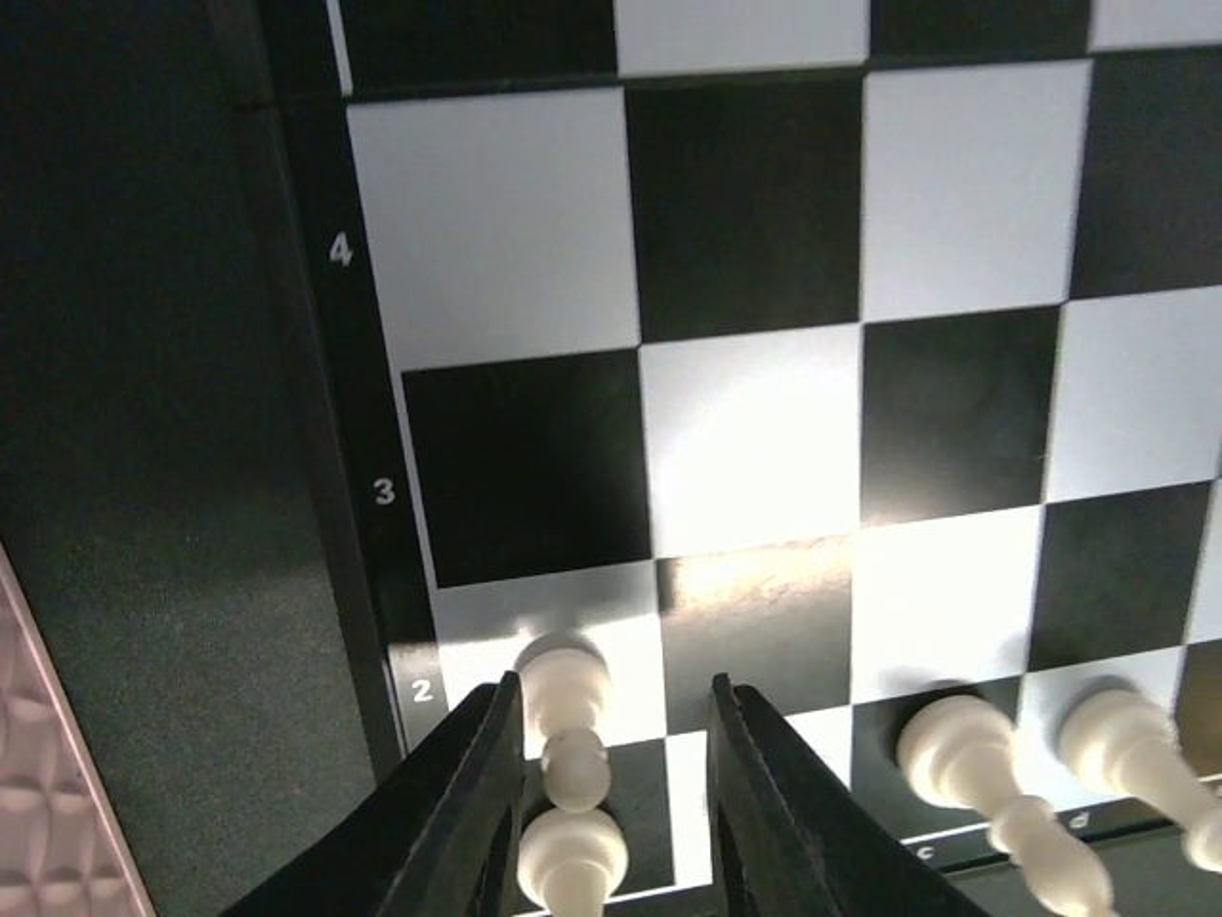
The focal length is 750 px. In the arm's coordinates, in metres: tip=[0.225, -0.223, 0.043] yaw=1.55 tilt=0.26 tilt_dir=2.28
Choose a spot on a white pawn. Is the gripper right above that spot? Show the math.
White pawn: pixel (957, 746)
Spot straight below the gripper: (602, 670)
Gap right in the picture ≈ 0.057 m
Gap up in the picture ≈ -0.018 m
Picture right, in the arm's axes = (cos(yaw), sin(yaw)) = (cos(1.55), sin(1.55)) = (0.021, 1.000)
Picture up, in the arm's axes = (-sin(yaw), cos(yaw)) = (-1.000, 0.021)
Move = gap right × picture right + gap up × picture up = 0.057 × (0.021, 1.000) + (-0.018) × (-1.000, 0.021) = (0.019, 0.057) m
New position = tip + move = (0.225, -0.223) + (0.019, 0.057) = (0.244, -0.166) m
Length of the move = √(0.019² + 0.057²) = 0.060 m
Lined up (within 0.02 m)? 0.060 ≥ 0.02, so no
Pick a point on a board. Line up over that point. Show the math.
Board: pixel (770, 342)
Spot straight below the gripper: (602, 670)
Gap right in the picture ≈ 0.024 m
Gap up in the picture ≈ 0.047 m
Picture right, in the arm's axes = (cos(yaw), sin(yaw)) = (cos(1.55), sin(1.55)) = (0.021, 1.000)
Picture up, in the arm's axes = (-sin(yaw), cos(yaw)) = (-1.000, 0.021)
Move = gap right × picture right + gap up × picture up = 0.024 × (0.021, 1.000) + 0.047 × (-1.000, 0.021) = (-0.046, 0.025) m
New position = tip + move = (0.225, -0.223) + (-0.046, 0.025) = (0.179, -0.198) m
Length of the move = √((-0.046)² + 0.025²) = 0.052 m
Lined up already (within 0.02 m)? 0.052 ≥ 0.02, so no
